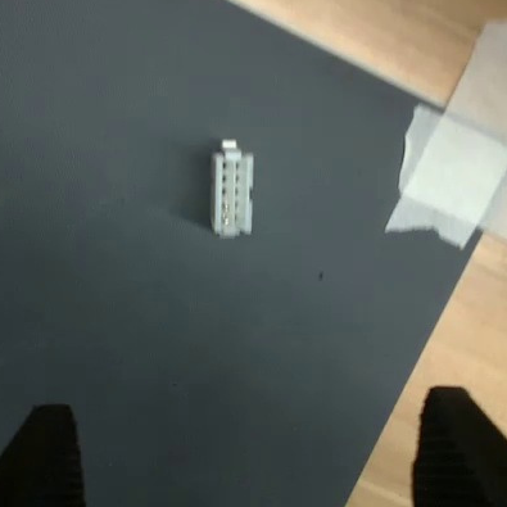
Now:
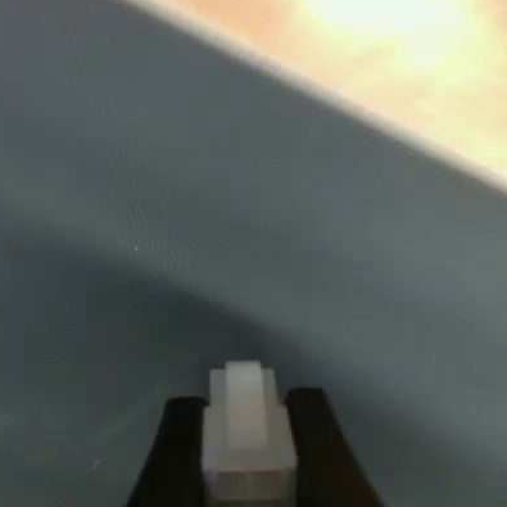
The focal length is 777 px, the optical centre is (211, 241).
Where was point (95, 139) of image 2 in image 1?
[143, 42]
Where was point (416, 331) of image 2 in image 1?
[306, 146]
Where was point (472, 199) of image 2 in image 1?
[328, 74]
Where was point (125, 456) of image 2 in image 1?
[156, 222]
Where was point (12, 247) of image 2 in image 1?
[99, 100]
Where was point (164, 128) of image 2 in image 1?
[177, 36]
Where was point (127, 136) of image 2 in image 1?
[159, 40]
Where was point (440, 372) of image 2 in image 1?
[320, 170]
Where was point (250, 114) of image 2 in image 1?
[219, 29]
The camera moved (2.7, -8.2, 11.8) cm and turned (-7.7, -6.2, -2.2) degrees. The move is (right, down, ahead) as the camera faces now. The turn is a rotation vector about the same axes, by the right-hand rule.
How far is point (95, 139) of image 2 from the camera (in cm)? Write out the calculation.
Same point in image 1: (143, 42)
Lens distortion: small
Corrected for the turn = (143, 42) rotated by (7.7, 6.2, 2.2) degrees = (236, -74)
Parallax in y = -74 - 139 = -213 px
Pixels from centre = -74 - 241 = -315 px
Depth = (focal length · move down - pixels from centre · move ahead) / parallax = (777 · (-8.2) - (-315) · 11.8) / (-213) = (-6371.4 - (-3717)) / (-213) = -2654.4 / (-213) = 12.5 cm
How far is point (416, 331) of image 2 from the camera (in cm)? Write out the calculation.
Same point in image 1: (306, 146)
Lens distortion: small
Corrected for the turn = (306, 146) rotated by (7.7, 6.2, 2.2) degrees = (402, 40)
Parallax in y = 40 - 331 = -291 px
Pixels from centre = 40 - 241 = -201 px
Depth = (focal length · move down - pixels from centre · move ahead) / parallax = (777 · (-8.2) - (-201) · 11.8) / (-291) = (-6371.4 - (-2371.8)) / (-291) = -3999.6 / (-291) = 13.7 cm
